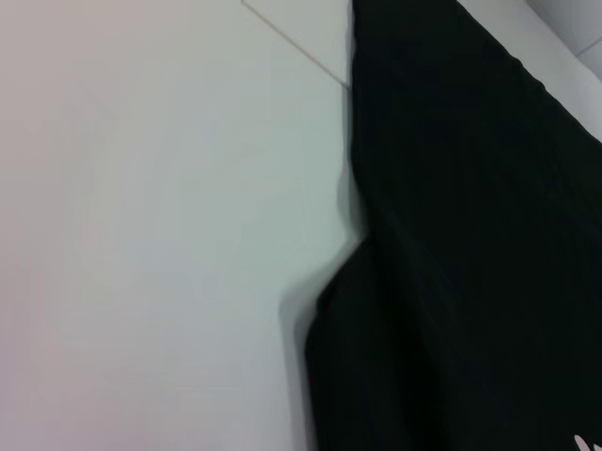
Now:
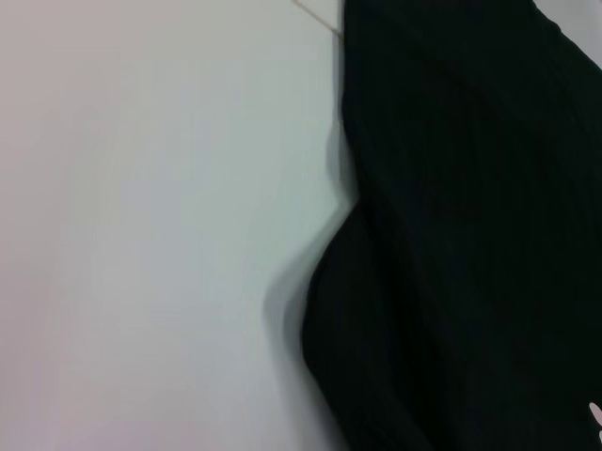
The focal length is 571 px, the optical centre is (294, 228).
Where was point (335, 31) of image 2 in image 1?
[343, 84]
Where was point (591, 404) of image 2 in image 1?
[576, 436]
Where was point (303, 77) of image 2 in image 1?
[317, 124]
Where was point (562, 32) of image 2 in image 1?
[546, 90]
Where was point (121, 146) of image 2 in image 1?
[164, 177]
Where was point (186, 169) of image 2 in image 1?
[218, 200]
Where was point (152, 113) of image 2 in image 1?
[190, 149]
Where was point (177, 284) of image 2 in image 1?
[211, 301]
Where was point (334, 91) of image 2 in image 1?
[343, 137]
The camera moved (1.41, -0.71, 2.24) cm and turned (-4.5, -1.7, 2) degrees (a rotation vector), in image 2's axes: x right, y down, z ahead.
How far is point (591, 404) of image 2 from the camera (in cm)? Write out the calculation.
Same point in image 1: (576, 436)
Lens distortion: small
Without the rotation = (576, 436) rotated by (4.5, 1.7, -2) degrees = (596, 379)
Parallax in y = 379 − 404 = -25 px
Pixels from centre = 379 − 228 = 151 px
Depth = (focal length × move down − pixels from centre × move ahead) / parallax = (571 × (-0.71) − 151 × 2.24) / (-25) = (-405.41 − 338.24) / (-25) = -743.65 / (-25) = 29.7 cm
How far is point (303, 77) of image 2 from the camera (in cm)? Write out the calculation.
Same point in image 1: (317, 124)
Lens distortion: small
Without the rotation = (317, 124) rotated by (4.5, 1.7, -2) degrees = (330, 76)
Parallax in x = 330 − 303 = 27 px
Pixels from centre = 330 − 294 = 36 px
Depth = (focal length × move right − pixels from centre × move ahead) / parallax = (571 × 1.41 − 36 × 2.24) / 27 = (805.11 − 80.64) / 27 = 724.47 / 27 = 26.8 cm
